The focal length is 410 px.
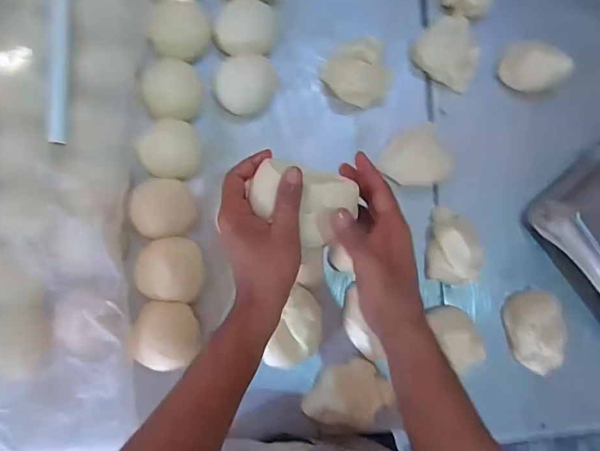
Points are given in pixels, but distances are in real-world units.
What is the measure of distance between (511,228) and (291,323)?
381 millimetres

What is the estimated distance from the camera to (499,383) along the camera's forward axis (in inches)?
24.31

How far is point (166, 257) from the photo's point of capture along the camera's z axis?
0.549m

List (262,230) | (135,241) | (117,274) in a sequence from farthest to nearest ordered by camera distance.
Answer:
1. (135,241)
2. (117,274)
3. (262,230)

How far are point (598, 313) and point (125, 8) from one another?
2.762 feet

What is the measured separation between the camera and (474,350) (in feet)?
1.850

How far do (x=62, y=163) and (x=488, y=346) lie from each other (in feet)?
2.191

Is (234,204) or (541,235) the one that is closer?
(234,204)

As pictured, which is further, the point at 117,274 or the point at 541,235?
the point at 541,235

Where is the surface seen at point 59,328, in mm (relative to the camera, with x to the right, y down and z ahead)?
(-311, 133, 531)

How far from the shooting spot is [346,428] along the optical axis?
59.4cm

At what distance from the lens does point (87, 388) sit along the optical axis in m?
0.534

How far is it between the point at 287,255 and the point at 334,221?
0.056 m

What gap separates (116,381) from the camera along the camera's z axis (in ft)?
1.766

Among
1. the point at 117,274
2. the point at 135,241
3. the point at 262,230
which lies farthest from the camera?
the point at 135,241

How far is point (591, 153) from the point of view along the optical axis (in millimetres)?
643

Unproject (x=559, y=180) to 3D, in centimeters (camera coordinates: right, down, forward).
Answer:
(41.4, -7.2, 64.1)

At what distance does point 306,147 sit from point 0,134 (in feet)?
1.363

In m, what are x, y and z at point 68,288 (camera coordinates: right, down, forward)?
(-0.302, 0.082, 0.537)

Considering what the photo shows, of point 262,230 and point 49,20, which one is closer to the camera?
point 262,230

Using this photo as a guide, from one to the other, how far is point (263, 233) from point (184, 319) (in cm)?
29.4

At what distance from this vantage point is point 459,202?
2.169ft

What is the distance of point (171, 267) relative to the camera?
0.551 metres
